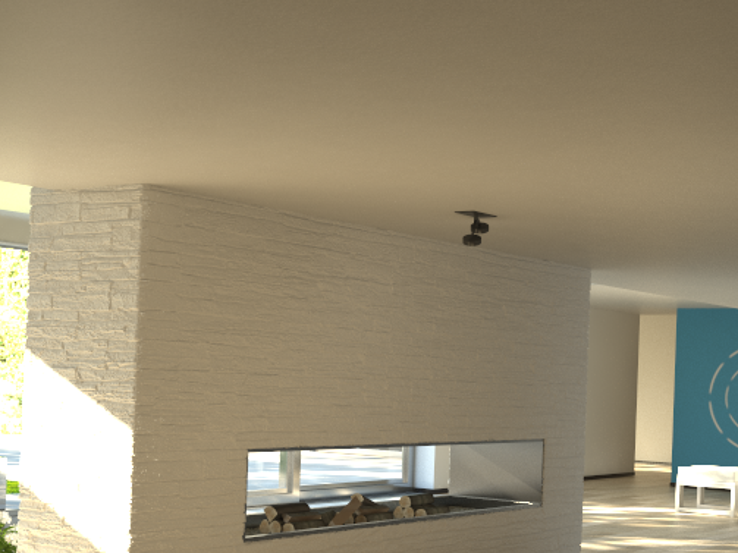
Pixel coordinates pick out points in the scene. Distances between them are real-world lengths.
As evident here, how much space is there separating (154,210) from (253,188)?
406mm

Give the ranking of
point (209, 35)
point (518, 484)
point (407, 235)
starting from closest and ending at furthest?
1. point (209, 35)
2. point (407, 235)
3. point (518, 484)

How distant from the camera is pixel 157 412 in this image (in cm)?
532

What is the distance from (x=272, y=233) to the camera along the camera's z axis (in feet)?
19.3

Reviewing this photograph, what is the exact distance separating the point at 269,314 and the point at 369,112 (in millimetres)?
2308

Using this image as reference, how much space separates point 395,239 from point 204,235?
132 cm

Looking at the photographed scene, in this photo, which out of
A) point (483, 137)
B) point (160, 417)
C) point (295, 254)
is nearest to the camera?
point (483, 137)

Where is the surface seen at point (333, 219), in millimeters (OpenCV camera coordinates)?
(-162, -266, 6191)

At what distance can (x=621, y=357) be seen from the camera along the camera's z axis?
1706 cm

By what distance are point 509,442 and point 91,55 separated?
187 inches

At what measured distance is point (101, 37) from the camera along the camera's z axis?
9.88 ft

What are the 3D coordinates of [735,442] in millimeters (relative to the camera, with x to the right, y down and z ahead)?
(4373, 1970, 15150)

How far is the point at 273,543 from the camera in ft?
19.2

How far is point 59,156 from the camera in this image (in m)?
4.72

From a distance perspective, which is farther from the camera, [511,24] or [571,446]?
[571,446]

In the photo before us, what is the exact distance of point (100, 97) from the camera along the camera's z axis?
12.0 ft

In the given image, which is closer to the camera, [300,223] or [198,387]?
[198,387]

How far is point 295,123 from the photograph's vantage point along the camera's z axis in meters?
3.90

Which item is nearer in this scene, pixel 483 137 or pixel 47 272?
pixel 483 137

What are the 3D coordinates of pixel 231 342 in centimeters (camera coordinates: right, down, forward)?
(-59, 29, 566)

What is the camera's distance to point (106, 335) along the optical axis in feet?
17.6

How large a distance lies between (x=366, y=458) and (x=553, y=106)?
10.0 m

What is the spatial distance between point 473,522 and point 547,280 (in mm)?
1581
